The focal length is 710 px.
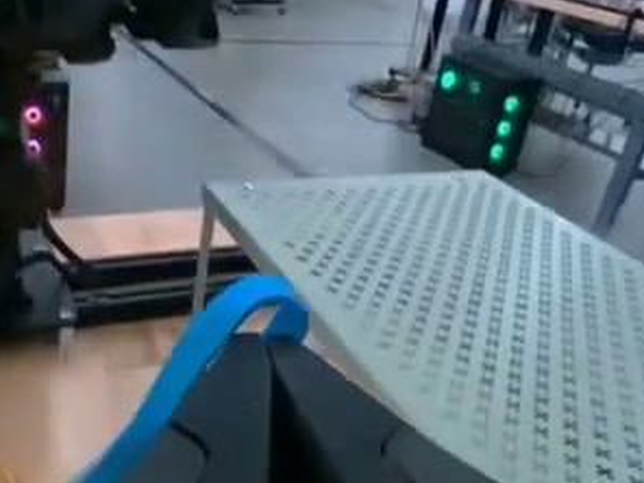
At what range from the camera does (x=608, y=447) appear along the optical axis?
0.294 metres

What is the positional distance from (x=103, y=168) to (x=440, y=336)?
2.807 meters

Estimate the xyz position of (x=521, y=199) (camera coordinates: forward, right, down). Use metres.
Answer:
(0.529, 0.137, -0.030)

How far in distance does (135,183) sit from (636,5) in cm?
218.8

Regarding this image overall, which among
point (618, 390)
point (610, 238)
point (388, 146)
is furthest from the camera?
point (388, 146)

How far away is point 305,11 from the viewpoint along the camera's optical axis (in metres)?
5.553

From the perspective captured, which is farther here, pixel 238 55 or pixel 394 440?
pixel 238 55

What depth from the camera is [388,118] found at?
415.2cm

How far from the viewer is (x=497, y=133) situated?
352.8 cm

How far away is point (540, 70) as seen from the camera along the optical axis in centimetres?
351.3

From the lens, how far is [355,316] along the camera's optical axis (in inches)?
13.62

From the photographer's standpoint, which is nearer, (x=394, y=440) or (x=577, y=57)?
(x=394, y=440)

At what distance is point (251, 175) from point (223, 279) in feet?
8.364

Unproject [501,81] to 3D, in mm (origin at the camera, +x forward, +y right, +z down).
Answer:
(3470, 810, -743)

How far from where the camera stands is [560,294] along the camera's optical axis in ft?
1.332

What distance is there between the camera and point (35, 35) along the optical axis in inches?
11.39

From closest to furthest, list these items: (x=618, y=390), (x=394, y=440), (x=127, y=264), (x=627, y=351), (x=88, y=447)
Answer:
(x=394, y=440) < (x=618, y=390) < (x=627, y=351) < (x=88, y=447) < (x=127, y=264)

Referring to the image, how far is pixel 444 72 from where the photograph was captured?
368.8 centimetres

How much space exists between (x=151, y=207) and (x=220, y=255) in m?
2.139

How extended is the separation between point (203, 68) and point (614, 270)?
167.96 inches

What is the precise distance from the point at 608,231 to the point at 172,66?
2682 millimetres

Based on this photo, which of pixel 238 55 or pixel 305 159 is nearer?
pixel 305 159

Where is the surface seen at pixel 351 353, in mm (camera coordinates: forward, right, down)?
(318, 11, 49)
